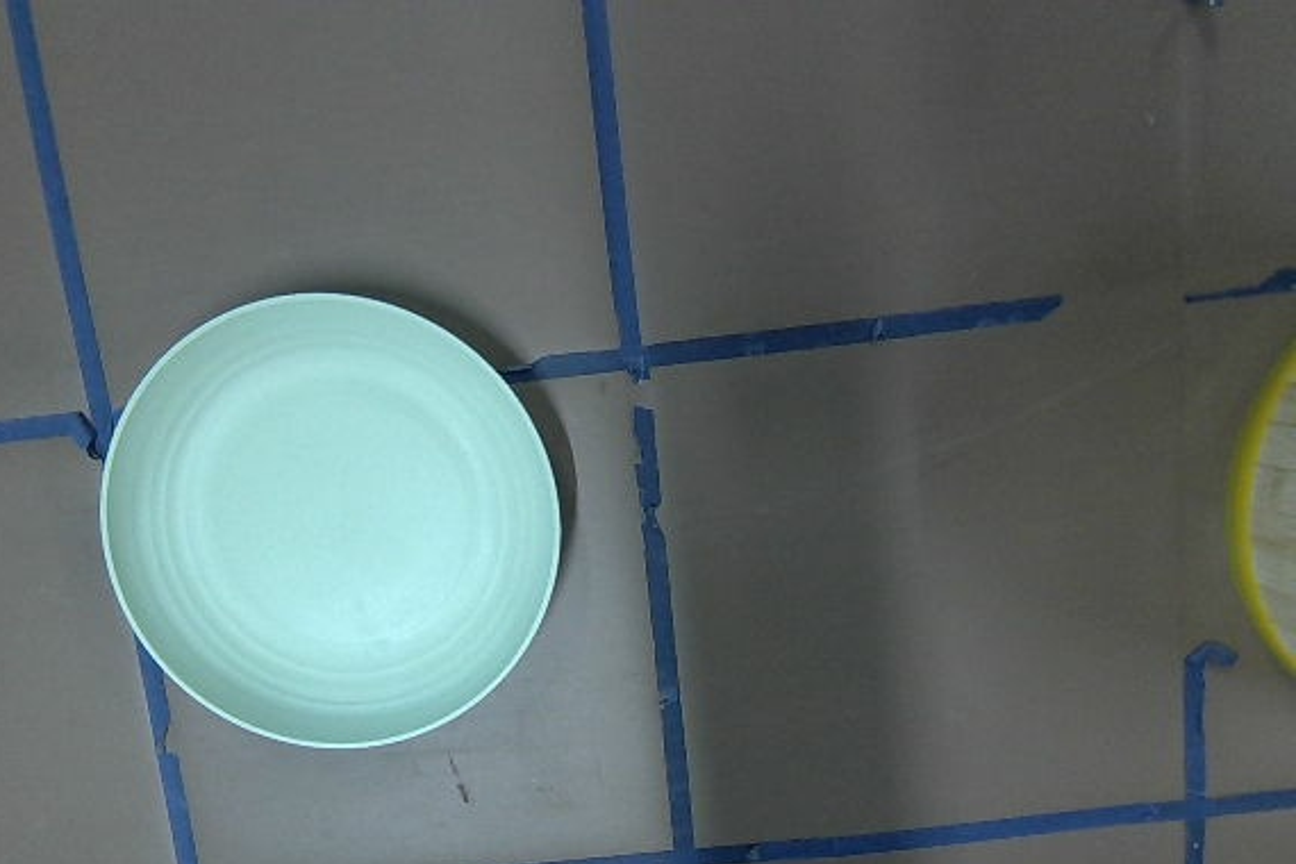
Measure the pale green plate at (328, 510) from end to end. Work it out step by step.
Physical span ~ 19.8 cm
Edge pixels: (101, 521), (558, 521)
Apparent span = 558 - 101 = 457 px
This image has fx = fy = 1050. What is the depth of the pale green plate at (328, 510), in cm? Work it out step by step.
Depth = focal length * physical span / apparent span = 1050 * 19.8 / 457 = 45.5 cm
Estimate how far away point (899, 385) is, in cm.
46.3
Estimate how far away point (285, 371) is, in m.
0.46
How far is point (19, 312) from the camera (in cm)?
46.8
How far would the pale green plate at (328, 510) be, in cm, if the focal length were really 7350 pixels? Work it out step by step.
Depth = focal length * physical span / apparent span = 7350 * 19.8 / 457 = 318.4 cm
